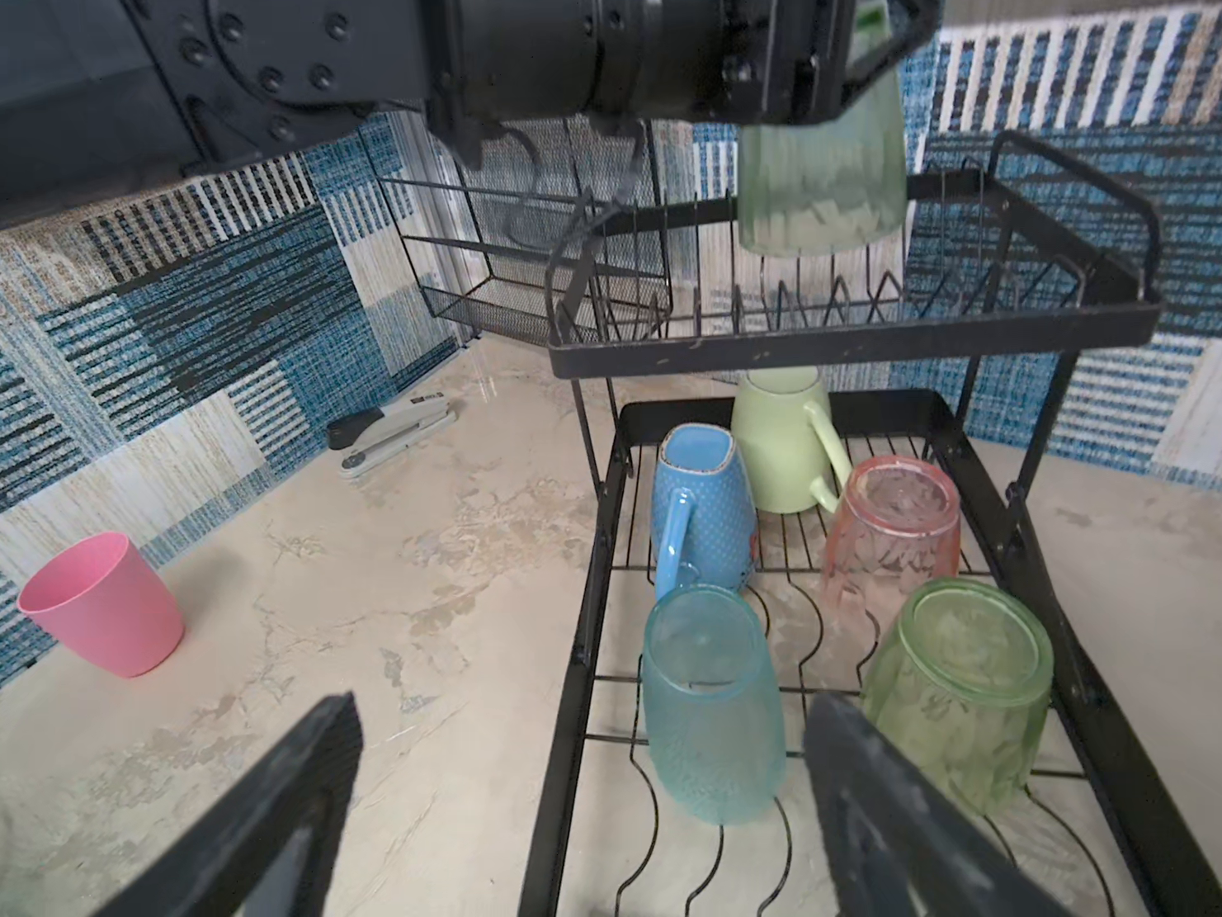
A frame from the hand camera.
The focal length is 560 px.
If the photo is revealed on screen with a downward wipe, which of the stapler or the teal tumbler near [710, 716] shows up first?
the stapler
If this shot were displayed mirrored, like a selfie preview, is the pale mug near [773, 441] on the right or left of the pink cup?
left
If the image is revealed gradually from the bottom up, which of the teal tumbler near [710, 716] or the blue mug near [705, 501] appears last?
the blue mug
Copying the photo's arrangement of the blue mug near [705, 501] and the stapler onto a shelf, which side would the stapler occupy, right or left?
left
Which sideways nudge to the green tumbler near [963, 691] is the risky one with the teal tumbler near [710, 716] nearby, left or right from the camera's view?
left
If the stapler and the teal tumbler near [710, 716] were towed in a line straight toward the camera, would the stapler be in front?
no
